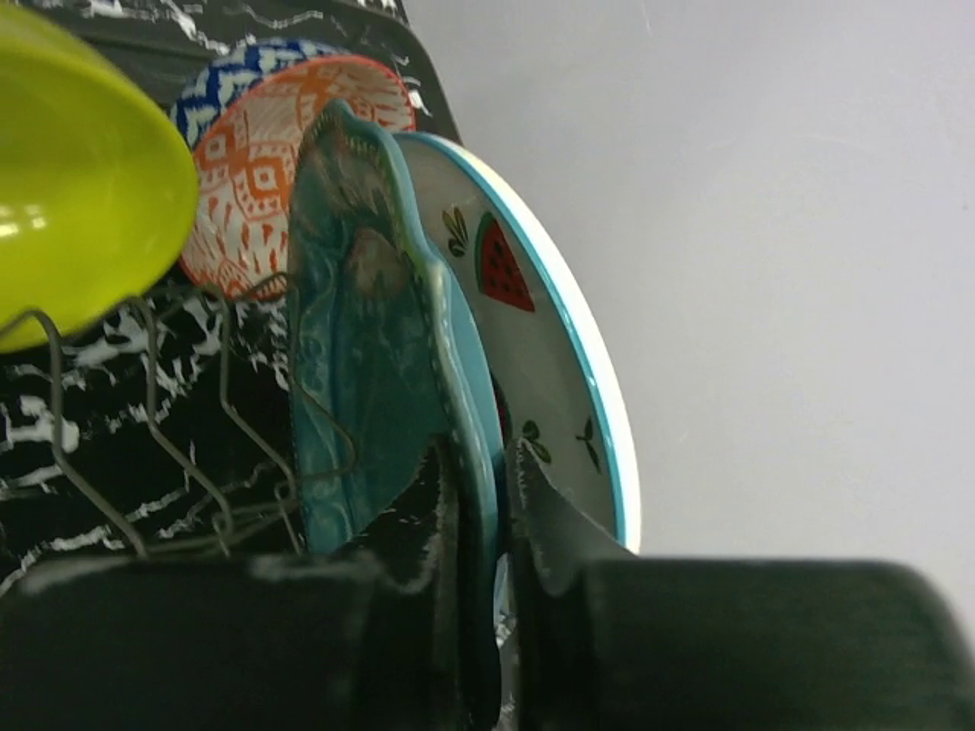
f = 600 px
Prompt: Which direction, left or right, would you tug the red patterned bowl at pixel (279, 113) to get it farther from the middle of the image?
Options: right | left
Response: left

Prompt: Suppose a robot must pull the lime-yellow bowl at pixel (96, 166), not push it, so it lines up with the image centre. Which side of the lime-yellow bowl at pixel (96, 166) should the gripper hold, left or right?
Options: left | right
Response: right

